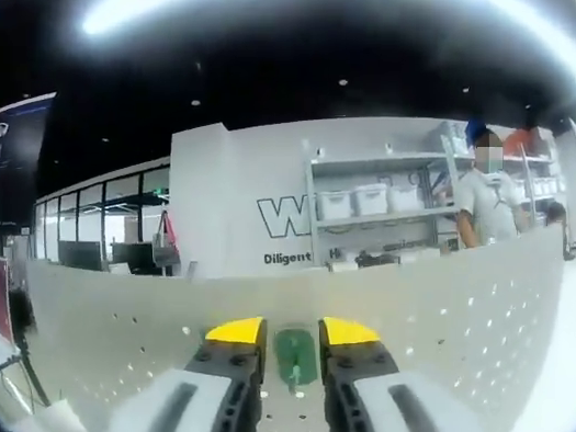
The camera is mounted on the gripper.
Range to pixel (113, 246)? 296.0 cm.
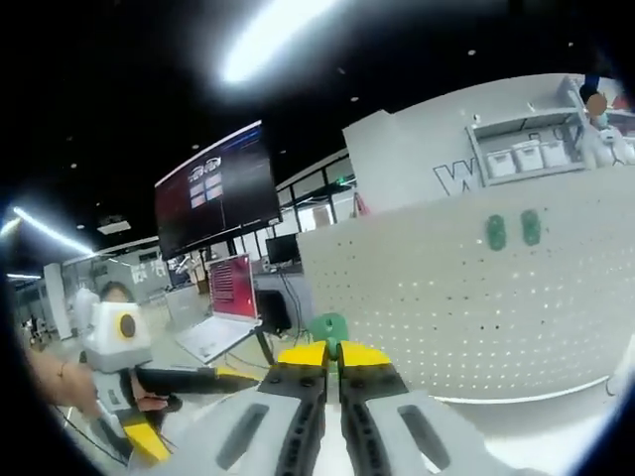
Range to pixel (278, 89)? 183.4 cm.
